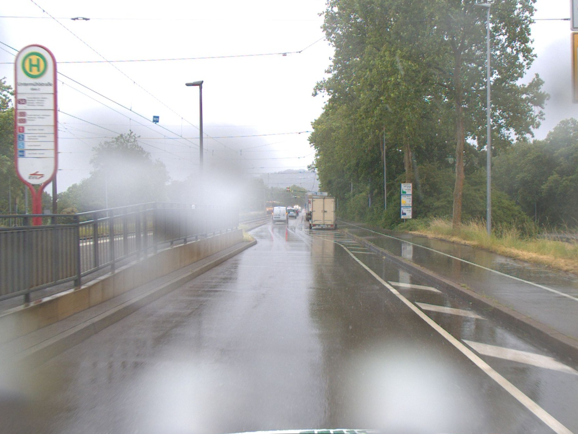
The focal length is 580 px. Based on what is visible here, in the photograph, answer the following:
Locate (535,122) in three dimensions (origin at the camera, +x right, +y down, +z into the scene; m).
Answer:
(6.11, -2.23, 14.20)

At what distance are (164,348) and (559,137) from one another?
1082 cm

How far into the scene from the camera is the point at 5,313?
6.00 metres

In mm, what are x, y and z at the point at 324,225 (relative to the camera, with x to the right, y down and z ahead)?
(2913, 693, 48053)

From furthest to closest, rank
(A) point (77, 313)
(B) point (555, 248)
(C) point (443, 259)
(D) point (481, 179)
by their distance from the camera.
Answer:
(D) point (481, 179)
(C) point (443, 259)
(B) point (555, 248)
(A) point (77, 313)

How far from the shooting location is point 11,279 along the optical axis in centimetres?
644

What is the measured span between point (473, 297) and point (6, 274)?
734cm

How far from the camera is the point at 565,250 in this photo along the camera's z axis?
1757 cm

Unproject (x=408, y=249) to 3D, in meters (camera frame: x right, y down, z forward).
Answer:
(8.02, 2.05, 38.97)

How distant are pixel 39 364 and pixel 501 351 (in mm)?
4844

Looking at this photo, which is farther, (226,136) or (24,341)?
(226,136)

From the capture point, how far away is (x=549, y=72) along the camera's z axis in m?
13.3

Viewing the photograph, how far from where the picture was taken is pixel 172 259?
12.9 metres

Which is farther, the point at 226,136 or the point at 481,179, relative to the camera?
the point at 481,179

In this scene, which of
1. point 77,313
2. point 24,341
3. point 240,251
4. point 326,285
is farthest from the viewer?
point 326,285

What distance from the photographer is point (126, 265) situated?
10.2 m

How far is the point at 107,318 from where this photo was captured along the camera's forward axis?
7.74 meters

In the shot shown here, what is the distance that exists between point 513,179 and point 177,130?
63.2 feet

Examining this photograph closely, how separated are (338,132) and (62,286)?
5874 cm

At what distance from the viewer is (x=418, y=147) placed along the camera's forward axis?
44253 mm

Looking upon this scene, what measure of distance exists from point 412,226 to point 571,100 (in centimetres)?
2341

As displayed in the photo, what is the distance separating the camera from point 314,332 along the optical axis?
24.1 ft

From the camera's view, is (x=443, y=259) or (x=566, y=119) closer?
(x=566, y=119)
